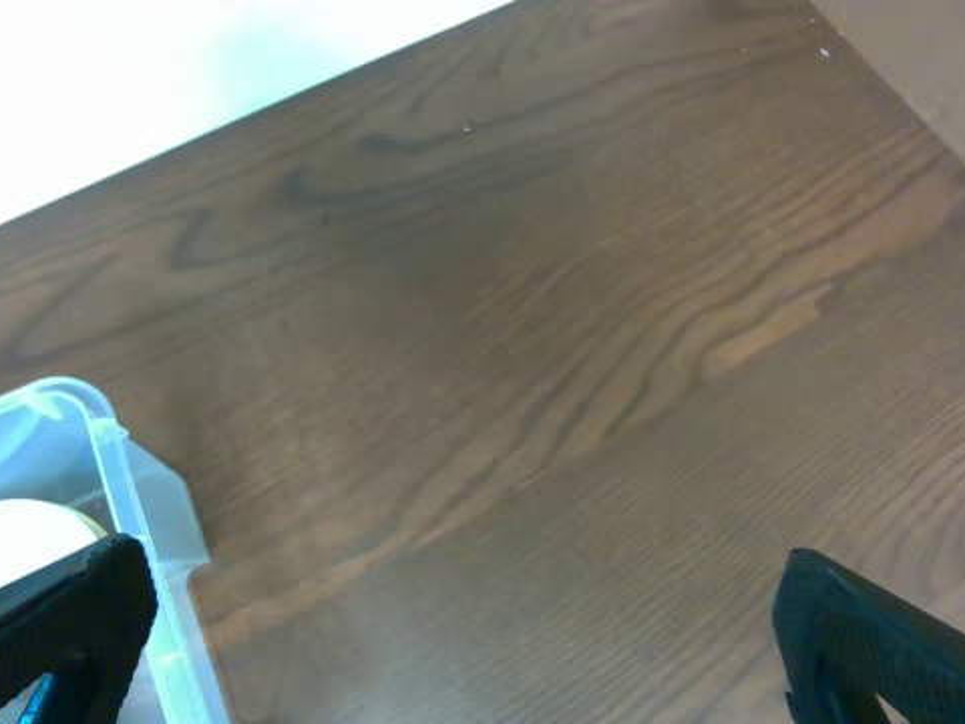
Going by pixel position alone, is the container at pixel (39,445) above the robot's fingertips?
Yes
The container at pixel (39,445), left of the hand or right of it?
Left
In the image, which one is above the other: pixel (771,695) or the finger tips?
The finger tips
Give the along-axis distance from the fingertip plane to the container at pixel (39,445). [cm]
20.4 centimeters
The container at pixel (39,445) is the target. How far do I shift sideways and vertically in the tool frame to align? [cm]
Left 21.0 centimeters and down 10.3 centimeters
